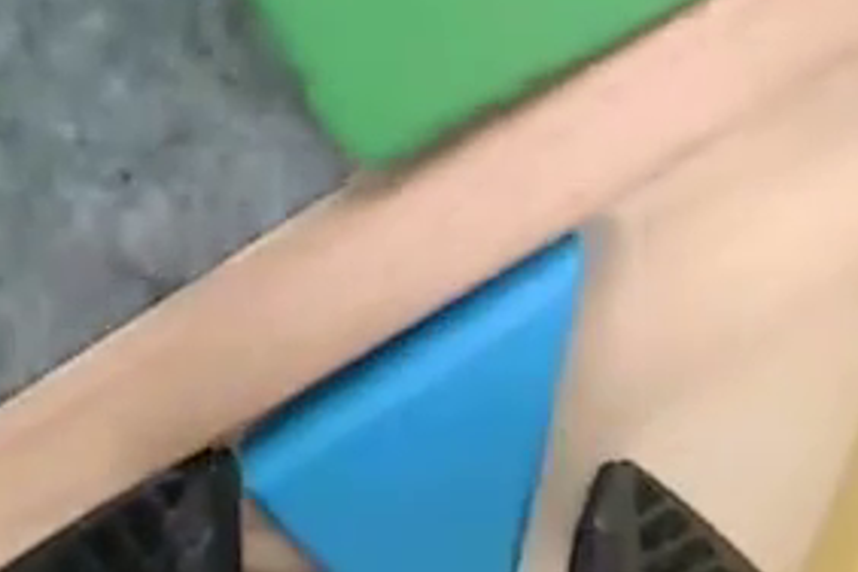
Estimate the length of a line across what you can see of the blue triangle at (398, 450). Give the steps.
True span: about 2.4 cm
Endpoints: (268, 420), (538, 483)
Span in pixels = sqrt((538 - 268)^2 + (483 - 420)^2) = 277 px
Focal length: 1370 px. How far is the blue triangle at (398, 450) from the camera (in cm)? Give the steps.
Depth = focal length * true span / span in pixels = 1370 * 2.4 / 277 = 11.9 cm
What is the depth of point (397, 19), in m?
0.101
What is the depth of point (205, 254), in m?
0.116
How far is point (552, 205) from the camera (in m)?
0.110
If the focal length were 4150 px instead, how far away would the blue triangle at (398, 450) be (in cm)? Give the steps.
Depth = focal length * true span / span in pixels = 4150 * 2.4 / 277 = 36.0 cm
